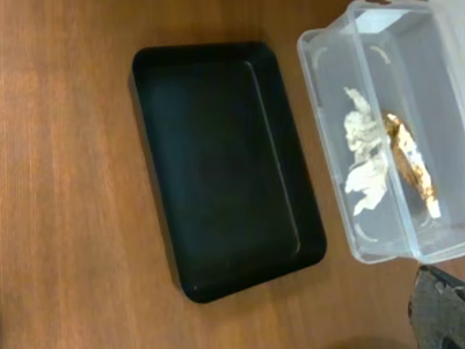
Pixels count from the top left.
camera range to the black tray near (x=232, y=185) (inches): 20.6
the black tray lateral side relative to the gripper: right
